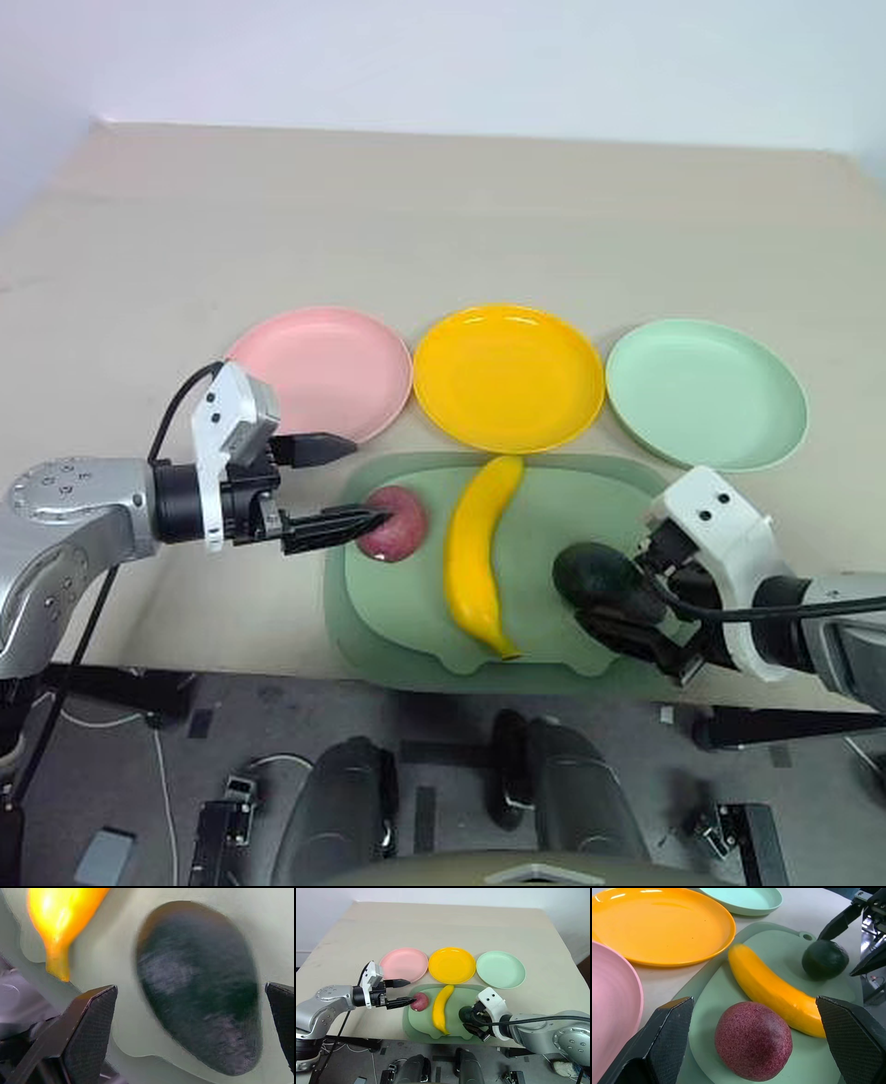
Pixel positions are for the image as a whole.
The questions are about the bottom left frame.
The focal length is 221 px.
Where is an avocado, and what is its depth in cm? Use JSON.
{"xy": [198, 986], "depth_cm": 8.7}
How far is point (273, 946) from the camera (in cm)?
13.4
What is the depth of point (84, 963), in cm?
14.7
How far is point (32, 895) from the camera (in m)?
0.13
